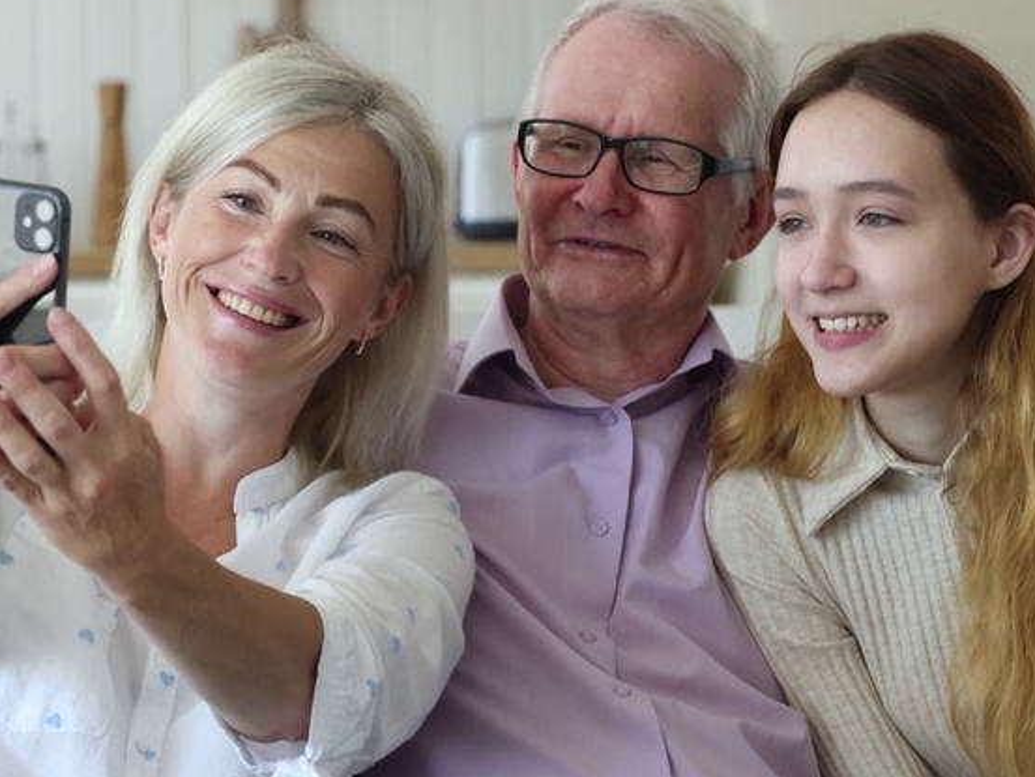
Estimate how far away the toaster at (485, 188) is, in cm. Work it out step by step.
Edge pixels: (485, 121), (485, 242)
Actual size ≈ 21.6 cm
Apparent size = 242 - 121 = 121 px
Focal length ≈ 2440 px
Depth = focal length × actual size / apparent size = 2440 × 21.6 / 121 = 435.6 cm
